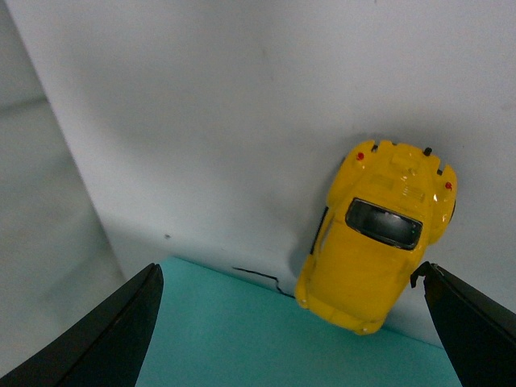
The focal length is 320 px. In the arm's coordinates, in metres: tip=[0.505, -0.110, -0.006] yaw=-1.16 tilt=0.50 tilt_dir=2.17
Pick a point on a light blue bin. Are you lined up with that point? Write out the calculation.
Light blue bin: at (266, 339)
Spot straight below the gripper: (322, 208)
Error right in the picture: about -0.014 m
Error up in the picture: about -0.088 m
Picture right, in the arm's axes = (cos(yaw), sin(yaw)) = (cos(-1.16), sin(-1.16)) = (0.399, -0.917)
Picture up, in the arm's axes = (-sin(yaw), cos(yaw)) = (0.917, 0.399)
Move = error right * picture right + error up * picture up = -0.014 * (0.399, -0.917) + (-0.088) * (0.917, 0.399) = (-0.086, -0.022) m
Target = tip + move = (0.505, -0.110) + (-0.086, -0.022) = (0.419, -0.132) m
Distance to move = sqrt((-0.086)^2 + (-0.022)^2) = 0.089 m
Lined up (within 0.02 m)? 0.089 >= 0.02, so no
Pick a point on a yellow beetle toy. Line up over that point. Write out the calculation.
Yellow beetle toy: at (379, 238)
Spot straight below the gripper: (322, 208)
Error right in the picture: about 0.024 m
Error up in the picture: about 0.002 m
Picture right, in the arm's axes = (cos(yaw), sin(yaw)) = (cos(-1.16), sin(-1.16)) = (0.399, -0.917)
Picture up, in the arm's axes = (-sin(yaw), cos(yaw)) = (0.917, 0.399)
Move = error right * picture right + error up * picture up = 0.024 * (0.399, -0.917) + 0.002 * (0.917, 0.399) = (0.011, -0.021) m
Target = tip + move = (0.505, -0.110) + (0.011, -0.021) = (0.516, -0.131) m
Distance to move = sqrt(0.011^2 + (-0.021)^2) = 0.024 m
Lined up already (within 0.02 m)? 0.024 >= 0.02, so no
